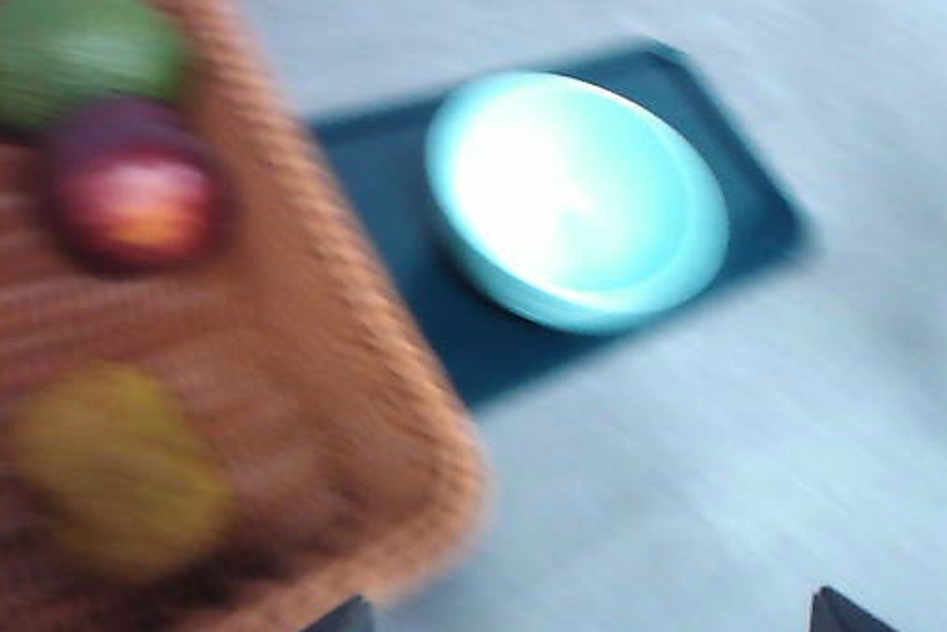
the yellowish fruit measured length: 6.9 centimetres
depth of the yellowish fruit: 25.3 centimetres
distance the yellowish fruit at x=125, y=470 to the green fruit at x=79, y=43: 16.4 centimetres
